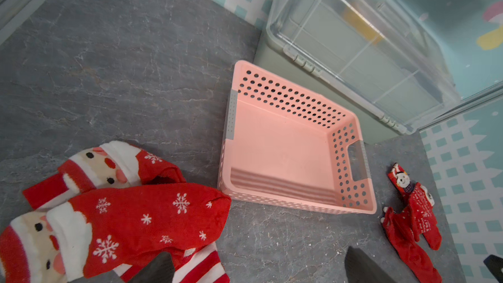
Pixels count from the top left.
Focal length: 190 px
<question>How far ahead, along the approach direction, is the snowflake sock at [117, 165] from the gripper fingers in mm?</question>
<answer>142</answer>
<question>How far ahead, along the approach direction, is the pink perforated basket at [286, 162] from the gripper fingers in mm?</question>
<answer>279</answer>
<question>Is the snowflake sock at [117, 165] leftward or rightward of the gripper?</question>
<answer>left</answer>
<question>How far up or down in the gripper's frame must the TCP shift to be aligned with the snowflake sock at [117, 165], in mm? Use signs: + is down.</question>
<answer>27</answer>
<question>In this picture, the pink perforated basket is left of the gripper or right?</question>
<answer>right</answer>
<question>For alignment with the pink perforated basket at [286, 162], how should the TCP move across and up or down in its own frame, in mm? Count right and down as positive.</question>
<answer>[59, 97]</answer>
